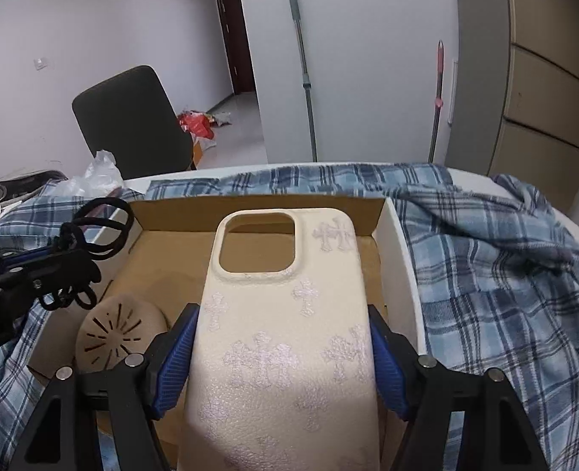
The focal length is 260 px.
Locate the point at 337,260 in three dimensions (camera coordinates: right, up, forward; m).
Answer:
(0.021, -0.011, 0.116)

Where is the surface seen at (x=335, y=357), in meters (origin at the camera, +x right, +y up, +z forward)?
(0.017, -0.044, 0.087)

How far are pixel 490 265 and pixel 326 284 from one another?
16.7cm

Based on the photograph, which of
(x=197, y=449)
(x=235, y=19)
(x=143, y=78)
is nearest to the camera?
(x=197, y=449)

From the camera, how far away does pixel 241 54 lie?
10.234 ft

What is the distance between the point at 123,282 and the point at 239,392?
0.574 feet

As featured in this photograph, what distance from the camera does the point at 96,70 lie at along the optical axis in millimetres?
1240

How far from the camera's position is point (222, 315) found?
0.10 meters

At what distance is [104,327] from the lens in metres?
0.15

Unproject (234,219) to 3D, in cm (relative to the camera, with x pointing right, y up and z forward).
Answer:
(-2.9, 0.8, 13.7)

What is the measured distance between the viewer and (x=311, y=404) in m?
0.07

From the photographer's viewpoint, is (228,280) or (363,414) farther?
(228,280)

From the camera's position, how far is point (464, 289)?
0.530ft

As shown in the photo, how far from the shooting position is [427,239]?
0.20 m

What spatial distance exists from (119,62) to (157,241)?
2234mm

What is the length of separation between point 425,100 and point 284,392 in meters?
1.29

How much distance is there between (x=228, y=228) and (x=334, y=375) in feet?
0.29

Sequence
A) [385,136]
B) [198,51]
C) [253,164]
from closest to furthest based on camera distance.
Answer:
[385,136] < [253,164] < [198,51]

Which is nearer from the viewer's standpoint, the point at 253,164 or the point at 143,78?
the point at 143,78

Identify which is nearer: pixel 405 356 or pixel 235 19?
pixel 405 356

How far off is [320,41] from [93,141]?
100.7 cm

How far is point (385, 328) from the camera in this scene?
0.309 feet

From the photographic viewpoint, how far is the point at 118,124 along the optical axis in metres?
0.72
